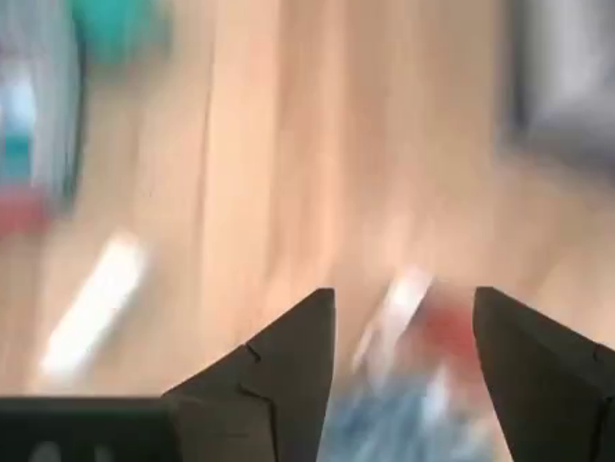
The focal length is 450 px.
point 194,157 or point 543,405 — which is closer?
point 543,405

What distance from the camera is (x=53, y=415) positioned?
0.123 feet

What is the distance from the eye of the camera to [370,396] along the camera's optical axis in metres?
0.269

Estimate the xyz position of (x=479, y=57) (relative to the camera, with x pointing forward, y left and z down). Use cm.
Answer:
(32.4, -13.1, -13.1)

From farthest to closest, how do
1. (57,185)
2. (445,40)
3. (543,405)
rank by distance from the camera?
(445,40), (57,185), (543,405)

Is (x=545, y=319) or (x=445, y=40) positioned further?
(x=445, y=40)

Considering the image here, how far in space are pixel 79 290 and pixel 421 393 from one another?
0.220 m

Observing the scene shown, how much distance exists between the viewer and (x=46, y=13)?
26.7cm

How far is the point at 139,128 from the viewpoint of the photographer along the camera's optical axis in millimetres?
306

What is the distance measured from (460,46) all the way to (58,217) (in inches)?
11.83

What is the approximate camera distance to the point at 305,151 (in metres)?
0.311

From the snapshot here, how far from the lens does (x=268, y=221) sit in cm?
30.6

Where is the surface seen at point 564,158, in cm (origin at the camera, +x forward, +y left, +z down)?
(32.1, -19.6, -5.5)

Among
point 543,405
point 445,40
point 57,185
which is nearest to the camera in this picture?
point 543,405

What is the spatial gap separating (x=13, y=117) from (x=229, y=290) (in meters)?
0.151

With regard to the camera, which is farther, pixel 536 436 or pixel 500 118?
pixel 500 118

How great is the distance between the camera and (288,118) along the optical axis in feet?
1.025

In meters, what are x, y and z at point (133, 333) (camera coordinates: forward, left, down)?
(0.296, 0.108, 0.064)

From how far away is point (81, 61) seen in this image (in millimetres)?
296

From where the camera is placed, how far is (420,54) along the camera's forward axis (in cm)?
32.2

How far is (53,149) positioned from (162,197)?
6.5 centimetres

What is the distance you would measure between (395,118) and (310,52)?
0.249ft

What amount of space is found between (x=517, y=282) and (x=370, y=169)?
0.135 metres
